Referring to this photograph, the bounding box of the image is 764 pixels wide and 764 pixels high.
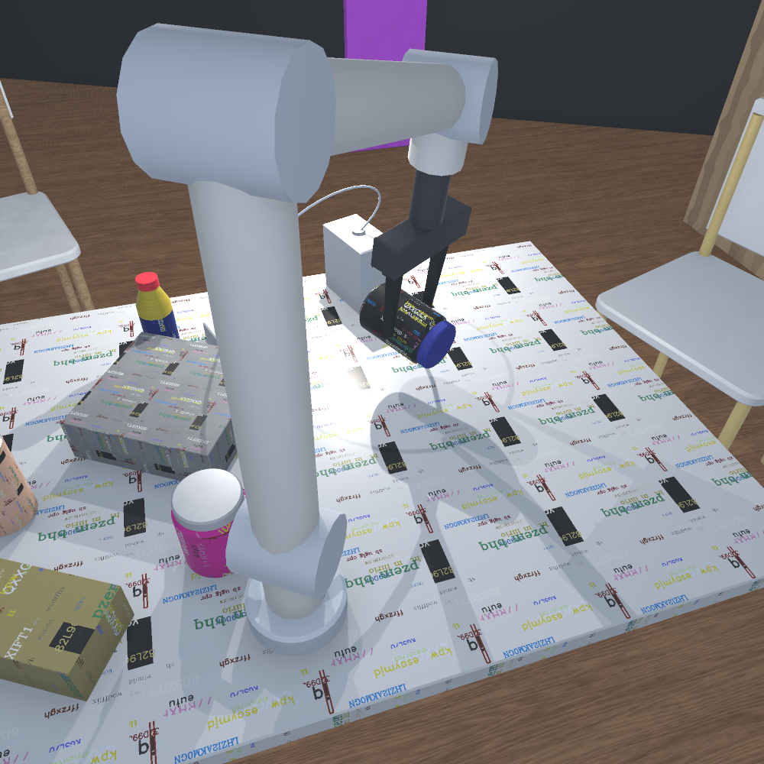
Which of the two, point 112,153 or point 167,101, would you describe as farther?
point 112,153

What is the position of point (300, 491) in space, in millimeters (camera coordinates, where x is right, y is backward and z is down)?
(-65, -521, 88)

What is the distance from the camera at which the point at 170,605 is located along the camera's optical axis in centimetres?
68.8

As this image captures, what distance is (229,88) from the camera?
30.8cm

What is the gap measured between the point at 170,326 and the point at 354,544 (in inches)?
17.04

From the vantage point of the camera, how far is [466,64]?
619mm

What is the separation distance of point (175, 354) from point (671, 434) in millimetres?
689

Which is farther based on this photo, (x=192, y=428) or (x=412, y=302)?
(x=412, y=302)

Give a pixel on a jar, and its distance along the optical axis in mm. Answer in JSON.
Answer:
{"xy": [206, 518], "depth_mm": 650}

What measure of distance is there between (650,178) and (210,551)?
3.059m

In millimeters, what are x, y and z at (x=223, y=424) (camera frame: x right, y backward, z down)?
(-195, -800, 52)

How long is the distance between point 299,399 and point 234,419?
2.05 inches

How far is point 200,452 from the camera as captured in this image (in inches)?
30.12

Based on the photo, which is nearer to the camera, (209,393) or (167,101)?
(167,101)

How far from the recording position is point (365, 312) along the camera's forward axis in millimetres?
880

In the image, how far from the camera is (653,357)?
210.6 cm

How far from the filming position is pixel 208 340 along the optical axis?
1.022m

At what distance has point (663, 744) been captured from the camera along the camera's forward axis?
124.2cm
